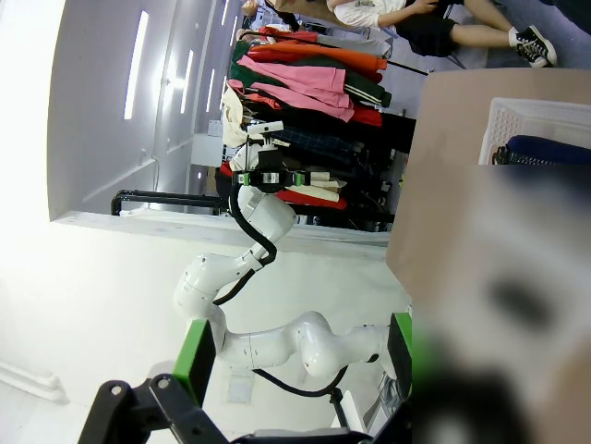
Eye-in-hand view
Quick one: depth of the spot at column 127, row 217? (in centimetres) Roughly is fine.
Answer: 204 centimetres or so.
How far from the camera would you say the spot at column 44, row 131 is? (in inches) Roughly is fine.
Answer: That's 61 inches.
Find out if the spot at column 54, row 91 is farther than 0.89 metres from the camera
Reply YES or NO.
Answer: YES
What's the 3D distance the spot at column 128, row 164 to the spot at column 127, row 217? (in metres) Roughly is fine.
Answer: 1.33 metres
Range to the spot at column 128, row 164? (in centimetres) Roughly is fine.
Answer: Approximately 308 centimetres.
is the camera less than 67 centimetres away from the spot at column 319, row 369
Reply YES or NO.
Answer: NO
